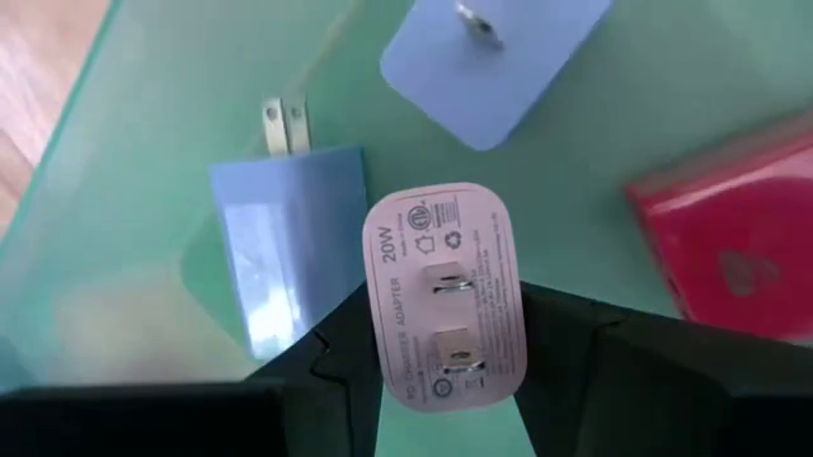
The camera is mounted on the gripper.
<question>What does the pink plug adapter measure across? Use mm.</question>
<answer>29 mm.</answer>
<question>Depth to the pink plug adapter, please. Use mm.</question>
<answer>81 mm.</answer>
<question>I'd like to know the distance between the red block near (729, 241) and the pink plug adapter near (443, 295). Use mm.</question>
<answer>67 mm.</answer>
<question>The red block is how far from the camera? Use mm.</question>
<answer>92 mm.</answer>
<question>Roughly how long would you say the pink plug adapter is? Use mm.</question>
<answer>44 mm.</answer>
